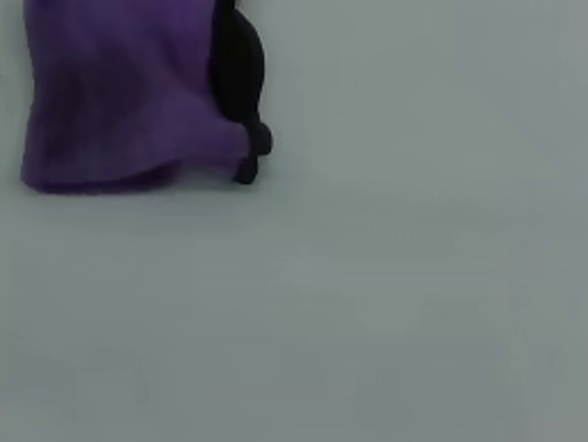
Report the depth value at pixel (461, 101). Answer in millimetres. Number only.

581

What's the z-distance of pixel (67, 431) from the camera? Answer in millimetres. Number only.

503

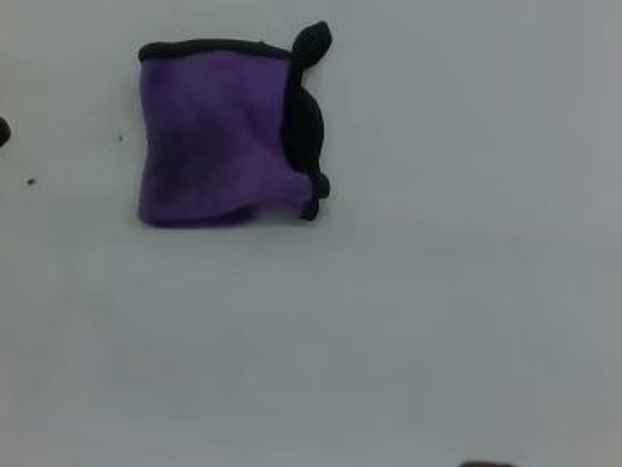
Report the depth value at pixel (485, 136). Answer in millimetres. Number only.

586

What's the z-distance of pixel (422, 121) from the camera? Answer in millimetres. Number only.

592

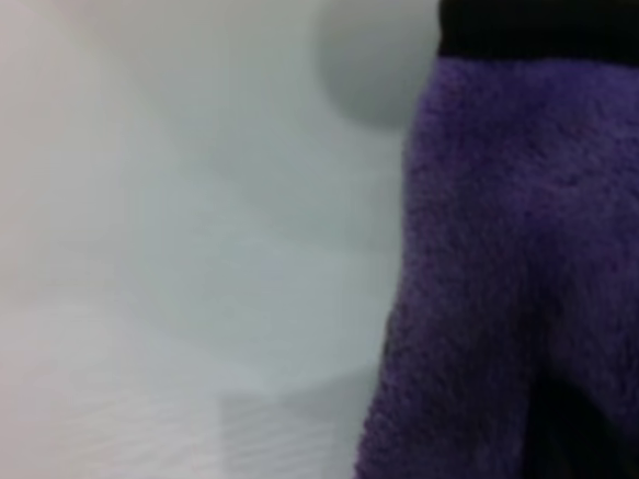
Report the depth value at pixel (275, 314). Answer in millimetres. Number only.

132

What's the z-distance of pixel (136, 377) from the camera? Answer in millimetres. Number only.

137

